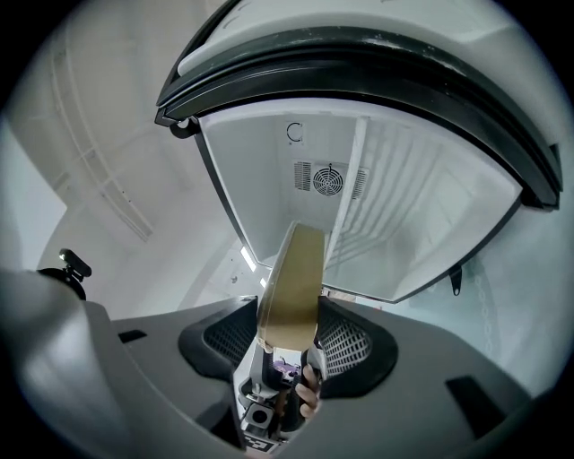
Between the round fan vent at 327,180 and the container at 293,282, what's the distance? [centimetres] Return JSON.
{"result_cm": 30.3}
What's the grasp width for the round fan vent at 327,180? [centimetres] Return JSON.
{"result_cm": 7.6}
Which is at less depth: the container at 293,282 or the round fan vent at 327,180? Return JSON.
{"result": "container"}
